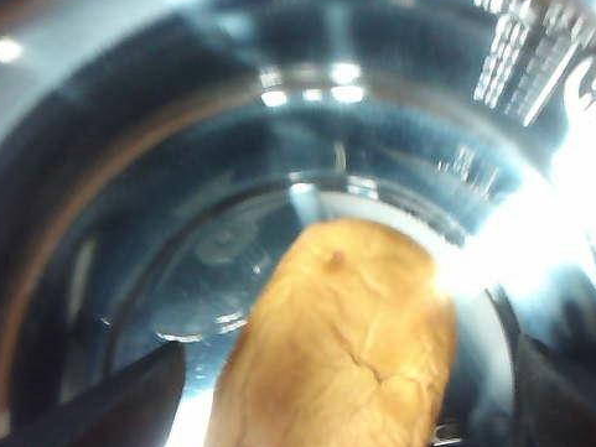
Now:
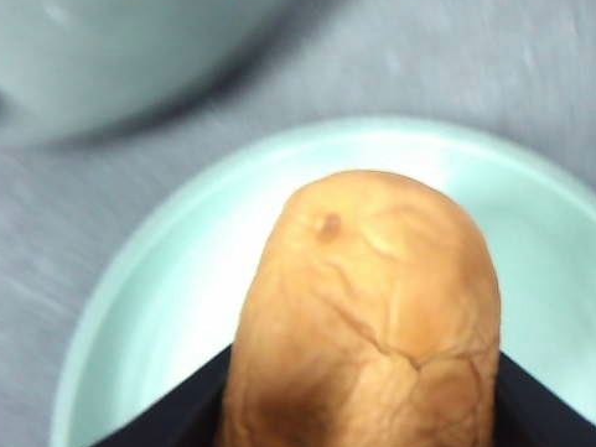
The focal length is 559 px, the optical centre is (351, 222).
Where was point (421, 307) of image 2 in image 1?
moved
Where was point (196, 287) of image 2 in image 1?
out of view
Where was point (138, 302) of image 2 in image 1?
out of view
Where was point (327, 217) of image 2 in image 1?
moved
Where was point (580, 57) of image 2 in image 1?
out of view
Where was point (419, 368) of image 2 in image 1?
moved
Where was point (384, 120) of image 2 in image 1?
out of view
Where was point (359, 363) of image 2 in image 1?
moved
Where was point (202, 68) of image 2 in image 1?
out of view
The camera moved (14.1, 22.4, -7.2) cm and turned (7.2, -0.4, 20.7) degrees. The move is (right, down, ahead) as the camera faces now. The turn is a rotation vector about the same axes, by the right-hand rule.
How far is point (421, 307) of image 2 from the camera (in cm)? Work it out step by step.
In image 1: it moved, so can't triangulate
Depth by eye ≈ 9.3 cm
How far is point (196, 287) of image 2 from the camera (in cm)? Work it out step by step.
In image 1: out of view, so can't triangulate
Depth by eye ≈ 21.0 cm
